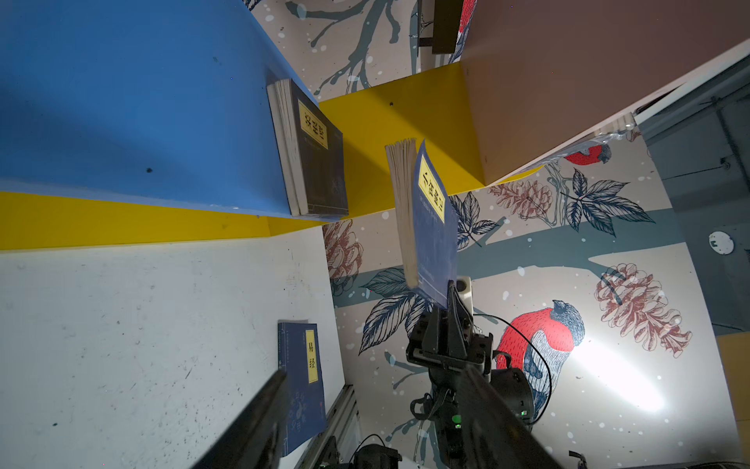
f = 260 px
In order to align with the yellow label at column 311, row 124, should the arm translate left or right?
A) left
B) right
A)
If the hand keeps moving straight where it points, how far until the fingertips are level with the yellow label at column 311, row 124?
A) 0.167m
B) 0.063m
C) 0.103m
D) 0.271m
D)
